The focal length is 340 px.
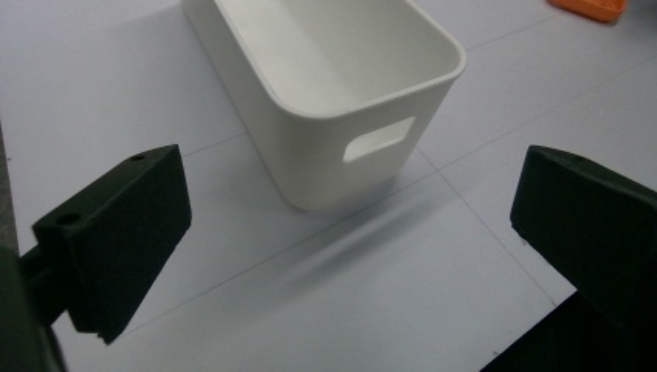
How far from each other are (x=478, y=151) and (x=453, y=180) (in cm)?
3.7

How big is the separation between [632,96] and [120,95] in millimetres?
431

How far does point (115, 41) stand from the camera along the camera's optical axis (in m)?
0.283

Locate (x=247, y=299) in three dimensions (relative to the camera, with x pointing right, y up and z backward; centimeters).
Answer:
(-4.4, -6.1, -18.2)

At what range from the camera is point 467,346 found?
17.9cm

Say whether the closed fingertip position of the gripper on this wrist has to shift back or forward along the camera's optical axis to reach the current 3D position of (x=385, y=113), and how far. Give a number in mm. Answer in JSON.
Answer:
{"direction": "forward", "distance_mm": 38}

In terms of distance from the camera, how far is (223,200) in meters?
0.212

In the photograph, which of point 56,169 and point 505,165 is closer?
point 56,169

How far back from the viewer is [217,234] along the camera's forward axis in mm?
200

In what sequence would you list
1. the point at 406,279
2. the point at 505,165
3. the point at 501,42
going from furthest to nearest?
the point at 501,42, the point at 505,165, the point at 406,279

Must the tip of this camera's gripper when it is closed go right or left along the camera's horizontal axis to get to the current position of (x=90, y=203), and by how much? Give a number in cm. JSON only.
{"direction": "left", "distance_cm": 4.9}

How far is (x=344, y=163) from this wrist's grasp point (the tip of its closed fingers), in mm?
63

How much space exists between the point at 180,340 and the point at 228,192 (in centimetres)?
8.8

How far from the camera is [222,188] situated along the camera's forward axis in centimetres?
21.7

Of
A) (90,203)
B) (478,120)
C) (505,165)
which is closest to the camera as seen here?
(90,203)

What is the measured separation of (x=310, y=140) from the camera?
5.57 inches

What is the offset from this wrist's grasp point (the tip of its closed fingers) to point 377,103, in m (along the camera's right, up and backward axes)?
(0.015, 0.029, -0.027)

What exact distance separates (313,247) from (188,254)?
0.072m

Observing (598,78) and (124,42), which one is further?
(598,78)

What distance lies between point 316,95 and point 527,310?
0.203 meters

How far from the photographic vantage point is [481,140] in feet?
0.841

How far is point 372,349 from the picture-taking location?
17.4cm

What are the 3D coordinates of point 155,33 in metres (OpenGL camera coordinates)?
(-0.151, 0.134, -0.291)

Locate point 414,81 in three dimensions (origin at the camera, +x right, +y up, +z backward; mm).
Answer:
(50, 61, -196)

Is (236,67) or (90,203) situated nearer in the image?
(90,203)

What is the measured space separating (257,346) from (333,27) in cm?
22.4

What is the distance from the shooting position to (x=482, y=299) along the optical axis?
0.631 ft
